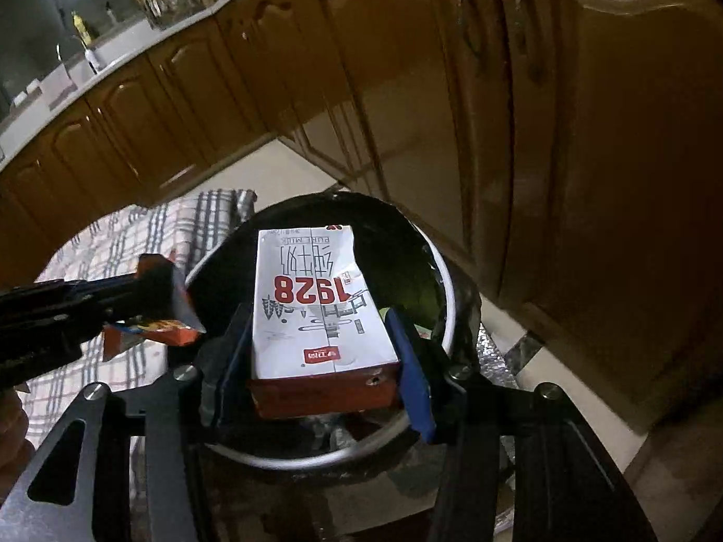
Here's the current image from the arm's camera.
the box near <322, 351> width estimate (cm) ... 4.5
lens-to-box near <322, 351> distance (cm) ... 9.8
